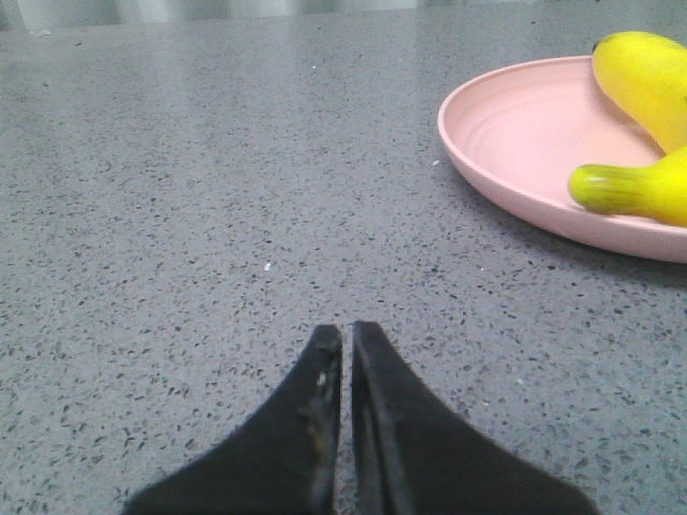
(1) displacement to the banana seen at [651, 90], fingertip origin, gripper axes
Answer in a sentence.
Solution: Shift 154 millimetres to the right, 47 millimetres up and 173 millimetres forward.
(2) The pink plate seen at [515, 140]: how far in front of the fingers, along the direction the hand points? Answer in a sentence.
Solution: That'd be 201 millimetres.
(3) How far is the pink plate seen at [515, 140] from the tool's pointing line, up or down, in the wrist camera image? Answer in a sentence.
Solution: That's 18 millimetres up, gripper frame.
(4) sideways offset the pink plate seen at [515, 140] vs gripper
Tell me briefly.
Solution: 100 millimetres to the right, approximately.
